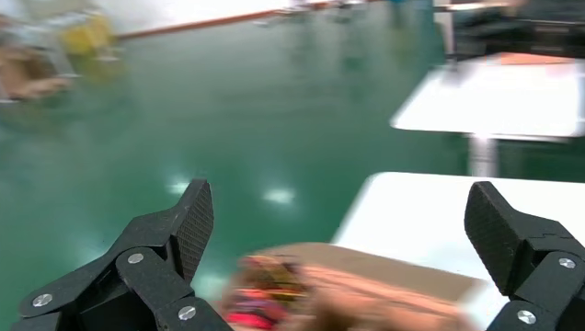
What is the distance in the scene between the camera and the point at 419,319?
399 mm

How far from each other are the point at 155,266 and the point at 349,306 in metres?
0.381

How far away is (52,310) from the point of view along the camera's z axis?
0.094 metres

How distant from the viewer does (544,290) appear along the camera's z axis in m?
0.090

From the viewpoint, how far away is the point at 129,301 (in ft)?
0.344

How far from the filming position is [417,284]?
0.428 metres

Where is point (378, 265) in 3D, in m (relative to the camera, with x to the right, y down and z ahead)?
(0.108, 0.125, 0.494)

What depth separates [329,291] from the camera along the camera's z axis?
45.9 centimetres

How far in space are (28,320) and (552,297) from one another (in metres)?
0.117

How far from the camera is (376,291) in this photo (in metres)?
0.424

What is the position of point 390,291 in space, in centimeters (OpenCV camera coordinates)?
(10.4, 13.3, 41.6)

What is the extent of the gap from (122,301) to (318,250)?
451mm

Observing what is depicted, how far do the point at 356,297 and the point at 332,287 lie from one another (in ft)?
0.102

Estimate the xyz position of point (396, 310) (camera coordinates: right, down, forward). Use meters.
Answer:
(0.110, 0.153, 0.411)

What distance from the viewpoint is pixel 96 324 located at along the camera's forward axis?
10.2 centimetres

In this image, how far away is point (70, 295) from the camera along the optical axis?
0.322ft

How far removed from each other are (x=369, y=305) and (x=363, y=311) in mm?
12
